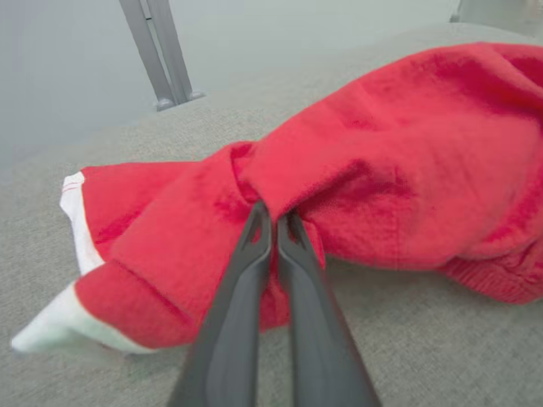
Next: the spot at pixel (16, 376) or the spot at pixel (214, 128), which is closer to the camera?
Pretty sure it's the spot at pixel (16, 376).

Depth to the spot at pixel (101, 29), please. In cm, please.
Roughly 44.6 cm from the viewpoint.

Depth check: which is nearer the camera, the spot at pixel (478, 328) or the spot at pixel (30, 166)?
Pretty sure it's the spot at pixel (478, 328).

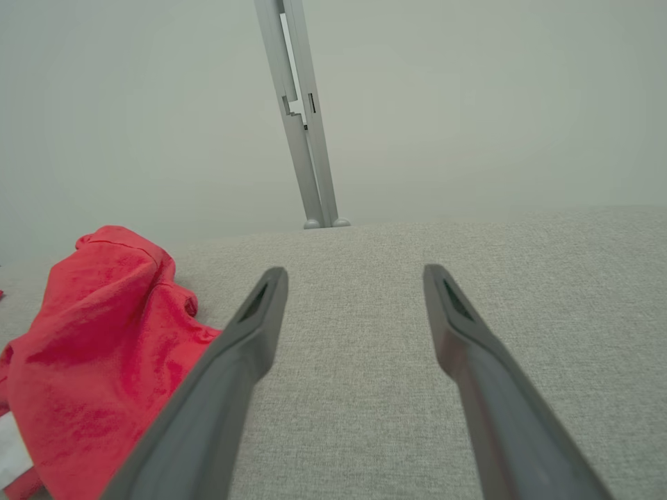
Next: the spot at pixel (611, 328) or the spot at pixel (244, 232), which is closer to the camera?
Pretty sure it's the spot at pixel (611, 328).

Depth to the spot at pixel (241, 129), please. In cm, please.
Roughly 69.5 cm from the viewpoint.

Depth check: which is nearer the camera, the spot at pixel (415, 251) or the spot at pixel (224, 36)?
Pretty sure it's the spot at pixel (415, 251).

